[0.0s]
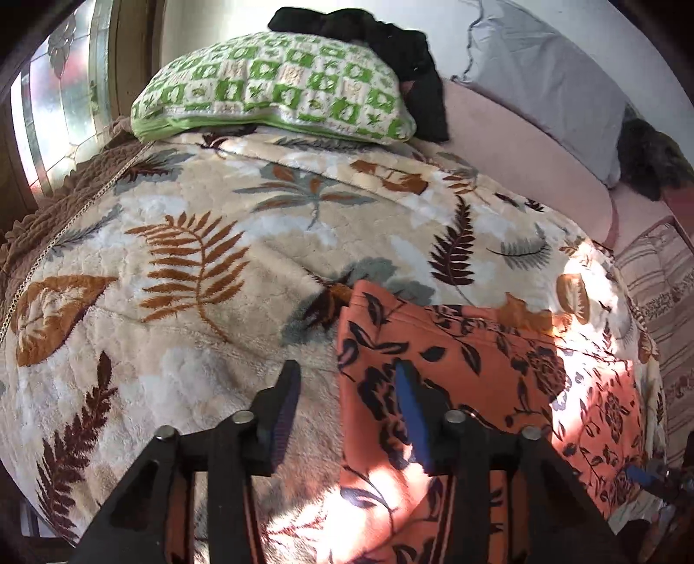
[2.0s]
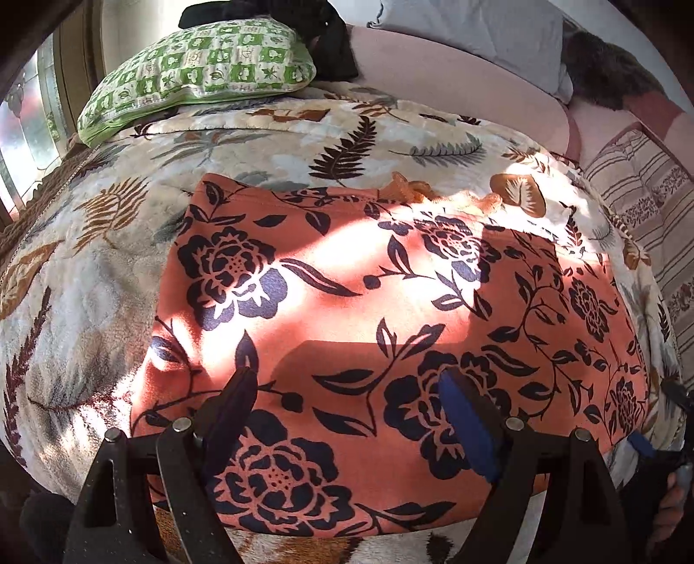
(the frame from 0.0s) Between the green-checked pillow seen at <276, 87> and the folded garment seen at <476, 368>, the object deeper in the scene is the green-checked pillow.
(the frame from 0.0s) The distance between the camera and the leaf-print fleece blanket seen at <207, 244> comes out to 231 millimeters.
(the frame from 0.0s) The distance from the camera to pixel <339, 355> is 171 millimeters.
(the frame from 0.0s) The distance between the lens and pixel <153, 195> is 259 millimeters.
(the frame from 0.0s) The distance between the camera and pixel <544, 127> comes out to 450 millimeters.
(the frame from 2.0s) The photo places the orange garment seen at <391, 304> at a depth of 160 millimeters.
